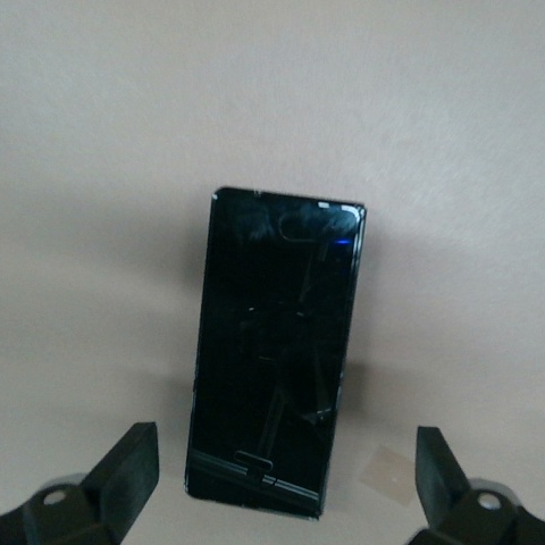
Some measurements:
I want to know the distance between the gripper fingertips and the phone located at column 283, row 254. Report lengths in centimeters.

Around 6.9 centimeters.

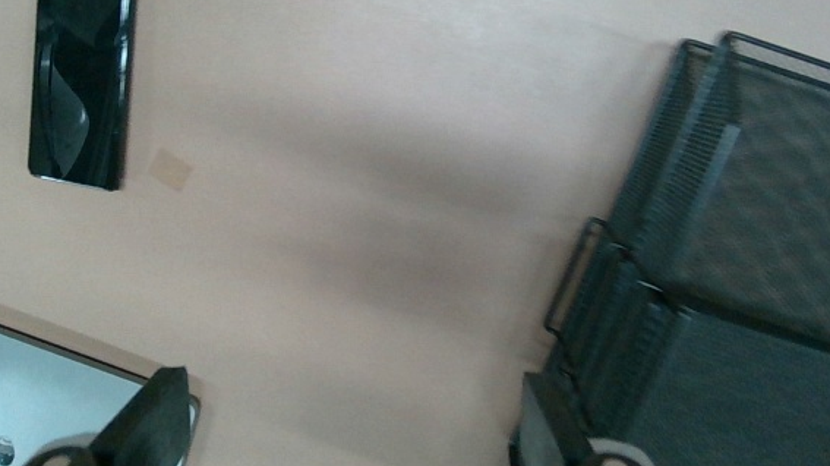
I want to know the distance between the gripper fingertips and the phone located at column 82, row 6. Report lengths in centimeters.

Around 37.7 centimeters.

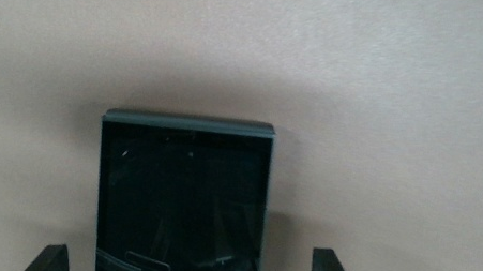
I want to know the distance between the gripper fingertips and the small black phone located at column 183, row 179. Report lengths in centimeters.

Around 3.1 centimeters.

